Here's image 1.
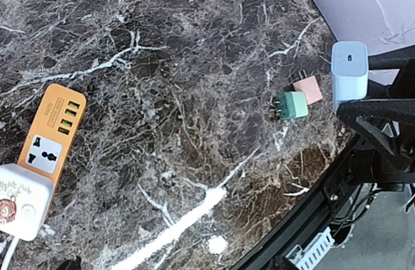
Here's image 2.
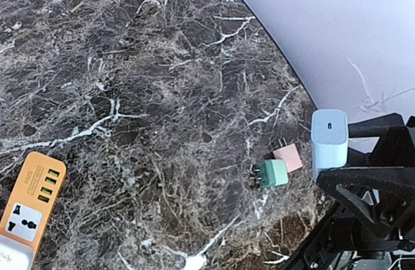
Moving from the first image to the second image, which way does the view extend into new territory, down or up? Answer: up
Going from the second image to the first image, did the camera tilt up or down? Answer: down
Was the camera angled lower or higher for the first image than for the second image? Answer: lower
